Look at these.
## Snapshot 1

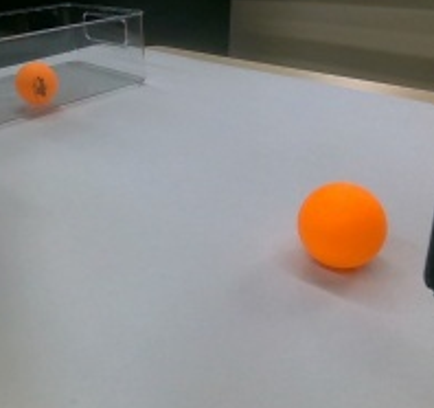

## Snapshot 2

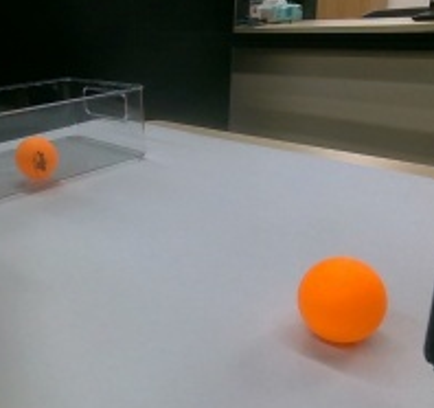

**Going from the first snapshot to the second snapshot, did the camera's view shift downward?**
No

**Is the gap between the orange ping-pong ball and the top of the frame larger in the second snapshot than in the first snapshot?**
Yes

